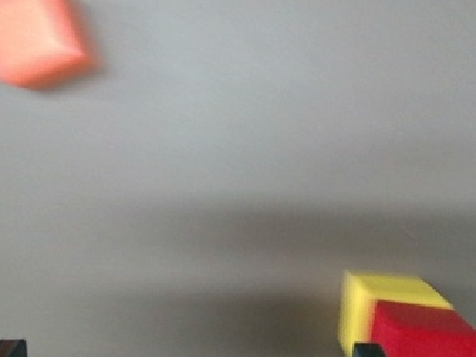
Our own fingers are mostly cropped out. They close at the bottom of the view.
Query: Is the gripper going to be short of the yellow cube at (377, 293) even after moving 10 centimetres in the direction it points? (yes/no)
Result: yes
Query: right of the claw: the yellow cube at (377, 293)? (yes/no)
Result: yes
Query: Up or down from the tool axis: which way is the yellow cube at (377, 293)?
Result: down
